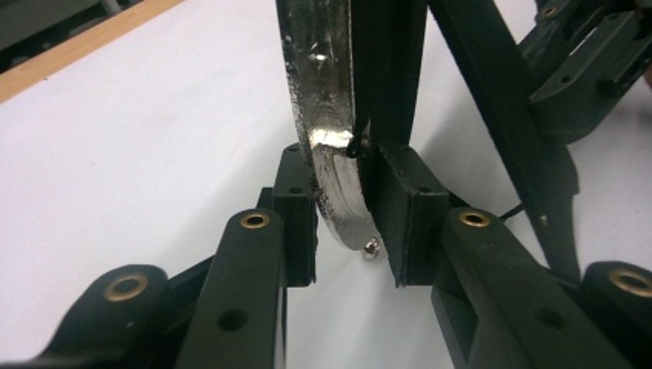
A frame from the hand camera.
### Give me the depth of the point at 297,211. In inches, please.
3.2in

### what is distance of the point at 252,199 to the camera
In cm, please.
18.7cm

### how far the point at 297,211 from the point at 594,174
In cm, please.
18.5cm

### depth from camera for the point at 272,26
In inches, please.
12.6in

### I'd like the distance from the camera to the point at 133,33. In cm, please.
33.0cm

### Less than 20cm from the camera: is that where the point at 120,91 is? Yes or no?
no

